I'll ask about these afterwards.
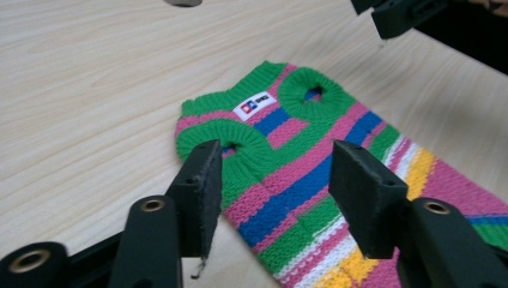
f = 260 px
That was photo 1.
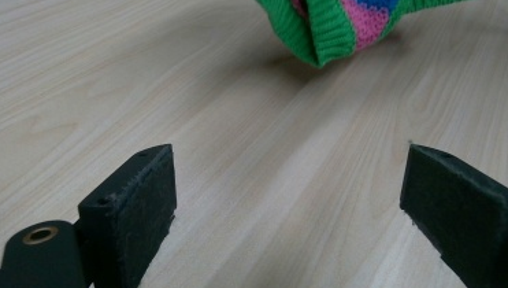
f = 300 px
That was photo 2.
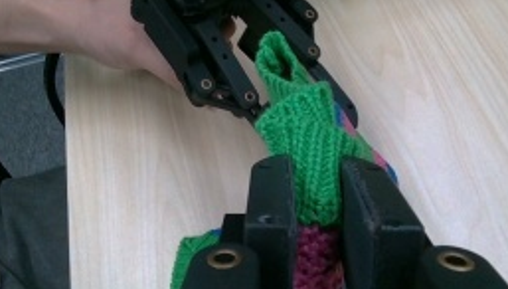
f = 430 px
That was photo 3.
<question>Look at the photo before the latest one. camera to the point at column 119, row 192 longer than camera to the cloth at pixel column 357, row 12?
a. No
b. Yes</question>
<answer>a</answer>
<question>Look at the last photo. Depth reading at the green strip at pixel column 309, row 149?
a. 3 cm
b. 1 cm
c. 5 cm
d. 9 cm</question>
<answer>d</answer>
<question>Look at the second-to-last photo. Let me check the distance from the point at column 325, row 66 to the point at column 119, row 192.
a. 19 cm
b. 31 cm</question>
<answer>a</answer>
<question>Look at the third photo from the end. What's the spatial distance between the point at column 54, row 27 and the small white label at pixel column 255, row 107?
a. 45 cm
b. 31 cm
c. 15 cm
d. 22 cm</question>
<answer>d</answer>
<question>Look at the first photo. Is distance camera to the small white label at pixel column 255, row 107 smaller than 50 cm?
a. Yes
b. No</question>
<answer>a</answer>
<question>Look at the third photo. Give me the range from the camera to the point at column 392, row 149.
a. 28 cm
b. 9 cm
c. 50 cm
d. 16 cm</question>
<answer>a</answer>
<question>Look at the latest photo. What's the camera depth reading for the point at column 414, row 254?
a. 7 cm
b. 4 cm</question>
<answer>a</answer>
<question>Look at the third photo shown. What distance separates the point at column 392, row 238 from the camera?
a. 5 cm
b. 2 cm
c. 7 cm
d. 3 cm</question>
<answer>c</answer>
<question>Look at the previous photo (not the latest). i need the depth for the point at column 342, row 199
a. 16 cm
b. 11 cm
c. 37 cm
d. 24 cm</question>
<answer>a</answer>
